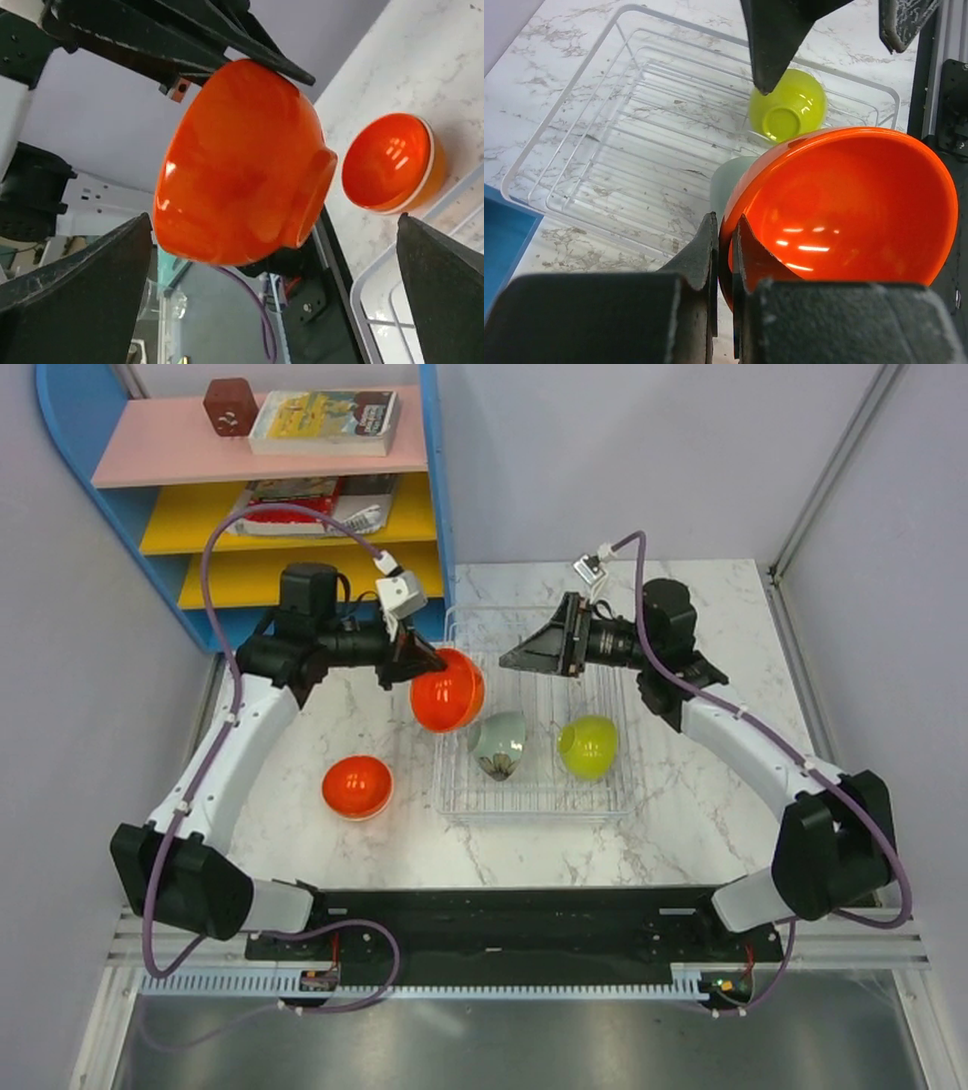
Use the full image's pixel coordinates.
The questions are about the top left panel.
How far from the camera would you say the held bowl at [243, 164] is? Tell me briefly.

It's roughly 7.3 in from the lens.

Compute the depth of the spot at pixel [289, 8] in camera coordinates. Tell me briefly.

Roughly 28.3 in.

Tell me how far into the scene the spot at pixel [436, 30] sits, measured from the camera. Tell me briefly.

Around 21.4 in.

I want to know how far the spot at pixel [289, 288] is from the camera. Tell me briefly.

25.2 in from the camera.

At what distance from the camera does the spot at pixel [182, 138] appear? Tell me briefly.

7.3 in, roughly.

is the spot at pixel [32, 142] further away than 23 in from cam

yep

